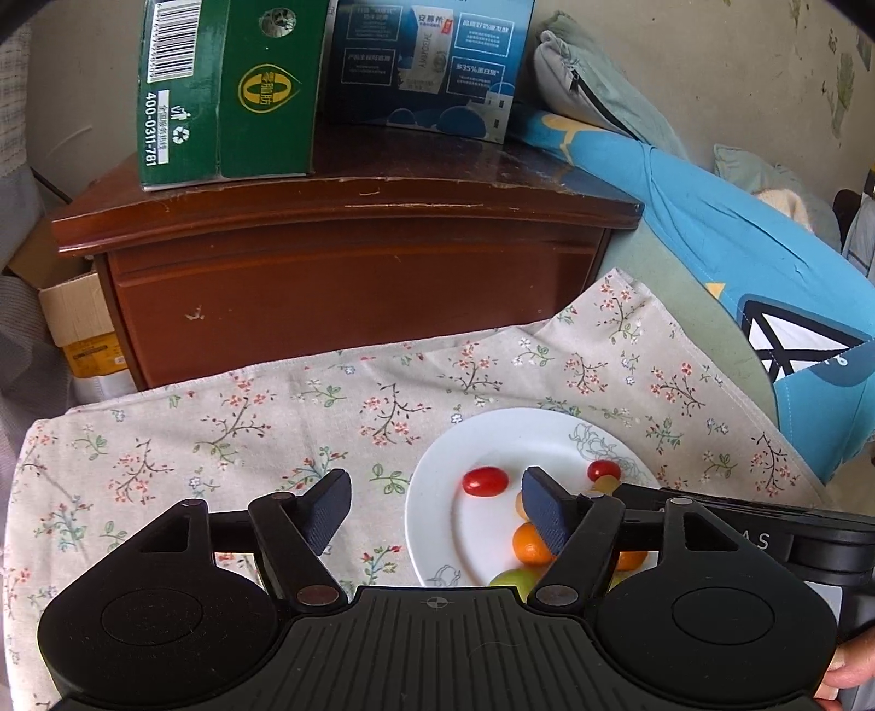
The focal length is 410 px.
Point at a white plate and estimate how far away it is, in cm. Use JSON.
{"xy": [438, 525], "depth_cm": 24.4}
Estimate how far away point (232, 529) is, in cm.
8.6
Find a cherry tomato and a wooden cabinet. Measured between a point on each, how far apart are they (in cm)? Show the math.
Cherry tomato: pixel (485, 480), depth ≈ 27.0 cm
Wooden cabinet: pixel (350, 263), depth ≈ 29.1 cm
Difference across the image ≈ 18.3 cm
Depth difference = 29.1 − 27.0 = 2.1 cm
Straight-line distance = √(difference across the image² + depth difference²) = √(18.3² + 2.1²) = 18.4 cm
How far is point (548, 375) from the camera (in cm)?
37.9
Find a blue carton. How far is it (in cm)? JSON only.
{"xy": [427, 60], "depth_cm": 38.0}
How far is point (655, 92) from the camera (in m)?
0.650
